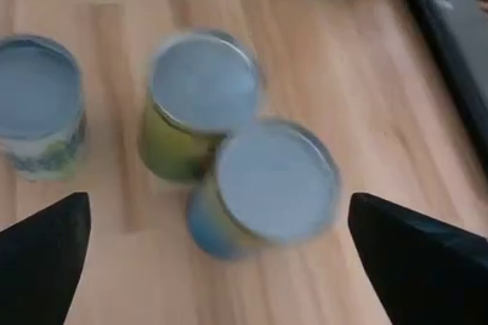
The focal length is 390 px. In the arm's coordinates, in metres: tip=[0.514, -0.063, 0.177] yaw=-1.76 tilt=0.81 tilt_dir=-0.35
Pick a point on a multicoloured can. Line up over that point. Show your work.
Multicoloured can: pixel (204, 80)
Where the gripper would land: (161, 276)
Error right in the picture ≈ 0.012 m
Error up in the picture ≈ 0.098 m
Picture right, in the arm's axes = (cos(yaw), sin(yaw)) = (cos(-1.76), sin(-1.76)) = (-0.188, -0.982)
Picture up, in the arm's axes = (-sin(yaw), cos(yaw)) = (0.982, -0.188)
Move = error right · picture right + error up · picture up = 0.012 · (-0.188, -0.982) + 0.098 · (0.982, -0.188) = (0.094, -0.030) m
New position = tip + move = (0.514, -0.063) + (0.094, -0.030) = (0.608, -0.093) m
Distance to move = √(0.094² + (-0.030)²) = 0.099 m
Lined up before moving (within 0.02 m)? 0.099 ≥ 0.02, so no
